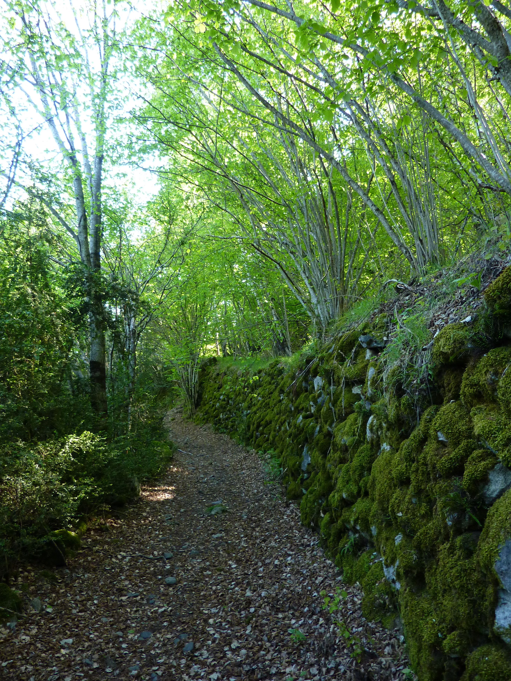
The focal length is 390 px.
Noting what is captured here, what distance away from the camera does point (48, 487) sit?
3885mm

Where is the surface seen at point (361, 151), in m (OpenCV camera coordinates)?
(1.69, -3.00, 6.14)

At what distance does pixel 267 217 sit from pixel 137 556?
17.9 feet

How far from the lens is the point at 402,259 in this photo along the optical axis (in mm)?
5402

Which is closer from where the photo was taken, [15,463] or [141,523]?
[15,463]

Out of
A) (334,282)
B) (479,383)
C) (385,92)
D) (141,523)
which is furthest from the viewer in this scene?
(334,282)

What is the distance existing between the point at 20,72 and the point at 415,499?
8.56 m

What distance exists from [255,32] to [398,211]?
10.7 feet

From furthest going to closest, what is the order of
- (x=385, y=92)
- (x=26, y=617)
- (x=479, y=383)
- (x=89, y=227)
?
(x=89, y=227) > (x=385, y=92) > (x=26, y=617) > (x=479, y=383)

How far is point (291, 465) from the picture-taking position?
6059 millimetres

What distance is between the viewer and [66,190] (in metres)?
7.46

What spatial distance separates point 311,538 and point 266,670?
1793mm

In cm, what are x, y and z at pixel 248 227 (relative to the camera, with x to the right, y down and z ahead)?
(-15, -231, 791)

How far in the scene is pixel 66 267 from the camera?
21.0 ft

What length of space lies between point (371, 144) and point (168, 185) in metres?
6.21

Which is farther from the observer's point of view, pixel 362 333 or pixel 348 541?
pixel 362 333

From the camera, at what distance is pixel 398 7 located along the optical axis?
121 inches

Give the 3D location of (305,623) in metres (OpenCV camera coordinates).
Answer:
(0.40, 2.28, 3.12)

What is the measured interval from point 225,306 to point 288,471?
684cm

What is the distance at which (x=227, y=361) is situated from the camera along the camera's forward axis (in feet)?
50.3

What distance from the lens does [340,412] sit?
4.74 metres

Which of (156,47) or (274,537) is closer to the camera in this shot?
(274,537)

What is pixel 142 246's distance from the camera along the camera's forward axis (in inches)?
417
